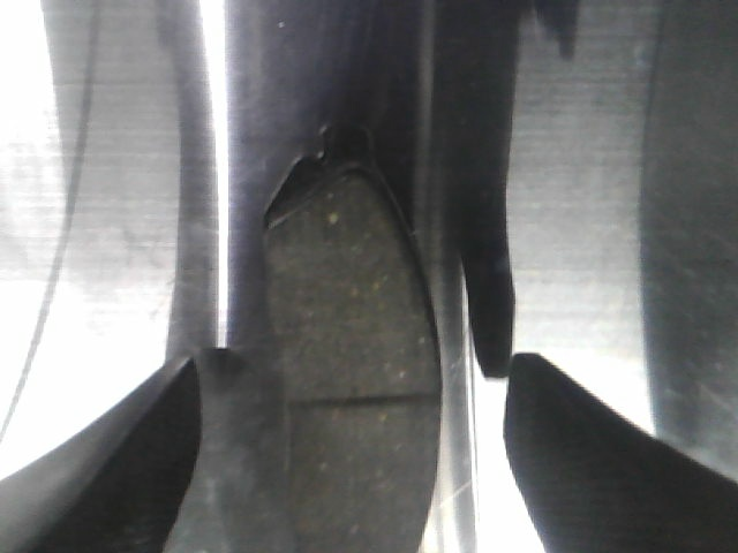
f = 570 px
[request] Give the depth of point (608, 469) relative to the camera. I need it in cm.
[reply] 8.2
[request] What's the depth of point (310, 434) in this frame (cm)?
[reply] 12.2
[request] Depth of point (260, 421) from the viewer (cm)?
[reply] 13.7
[request] What's the distance to point (328, 263) from the camera position (cm)?
[reply] 8.4
[request] Say which is more distant from the camera: point (536, 44) or point (211, 429).
[reply] point (211, 429)
